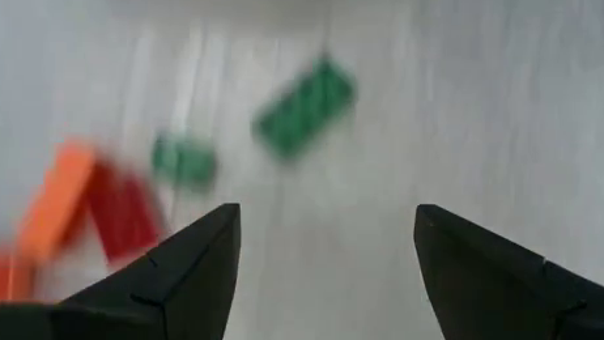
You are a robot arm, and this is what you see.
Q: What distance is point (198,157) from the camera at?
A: Approximately 23.5 cm
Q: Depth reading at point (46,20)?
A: Approximately 26.0 cm
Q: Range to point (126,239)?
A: Approximately 23.6 cm
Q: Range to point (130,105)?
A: Approximately 26.2 cm
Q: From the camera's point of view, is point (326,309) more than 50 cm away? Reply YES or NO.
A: NO
